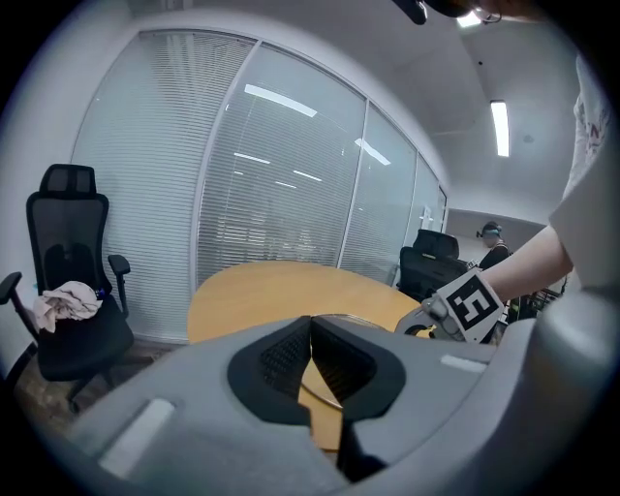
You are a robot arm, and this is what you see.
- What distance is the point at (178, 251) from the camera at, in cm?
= 73.2
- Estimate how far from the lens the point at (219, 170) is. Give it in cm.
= 75.0
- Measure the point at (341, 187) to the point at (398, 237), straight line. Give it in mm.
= 1113
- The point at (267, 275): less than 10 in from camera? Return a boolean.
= False
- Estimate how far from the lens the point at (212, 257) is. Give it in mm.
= 842
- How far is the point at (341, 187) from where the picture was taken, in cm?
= 116.0
